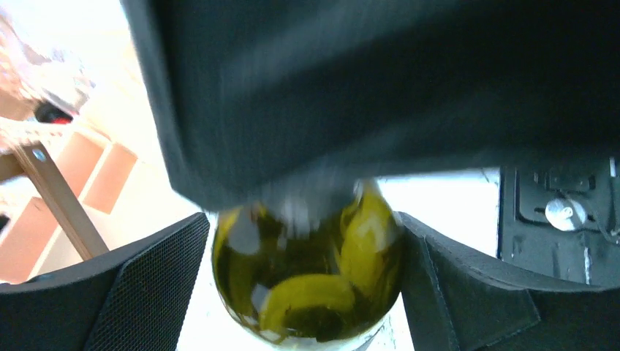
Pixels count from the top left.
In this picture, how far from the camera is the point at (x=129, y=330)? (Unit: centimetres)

8.4 centimetres

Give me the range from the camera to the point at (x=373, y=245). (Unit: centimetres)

10.1 centimetres

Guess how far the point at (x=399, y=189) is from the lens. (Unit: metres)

0.323 metres

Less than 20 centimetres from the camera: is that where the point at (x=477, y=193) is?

No

